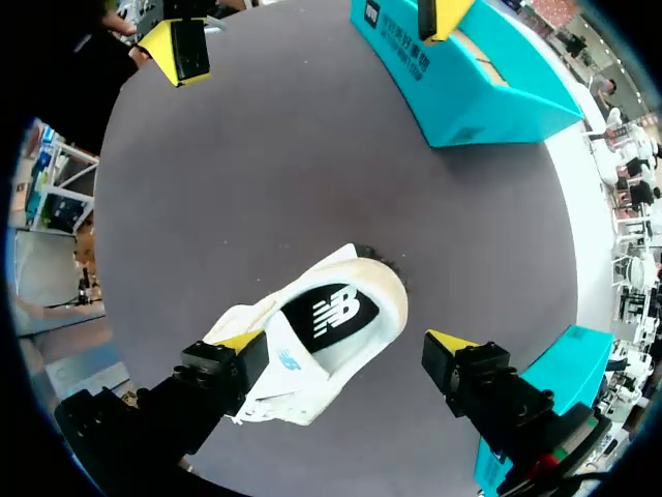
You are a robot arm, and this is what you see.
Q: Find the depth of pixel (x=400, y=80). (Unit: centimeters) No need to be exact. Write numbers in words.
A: Twenty-three centimetres.
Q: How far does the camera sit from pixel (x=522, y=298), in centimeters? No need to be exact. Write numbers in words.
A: Twenty-six centimetres.
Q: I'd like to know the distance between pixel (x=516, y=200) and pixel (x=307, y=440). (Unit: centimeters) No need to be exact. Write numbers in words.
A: Forty-nine centimetres.
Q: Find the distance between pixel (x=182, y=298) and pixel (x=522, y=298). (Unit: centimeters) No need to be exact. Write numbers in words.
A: Fifty centimetres.
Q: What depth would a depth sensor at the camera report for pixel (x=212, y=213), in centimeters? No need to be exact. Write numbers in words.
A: Twenty-three centimetres.
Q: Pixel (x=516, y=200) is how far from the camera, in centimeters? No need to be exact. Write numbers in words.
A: Twenty-six centimetres.
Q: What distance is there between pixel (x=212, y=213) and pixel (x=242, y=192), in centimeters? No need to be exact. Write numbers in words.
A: Five centimetres.
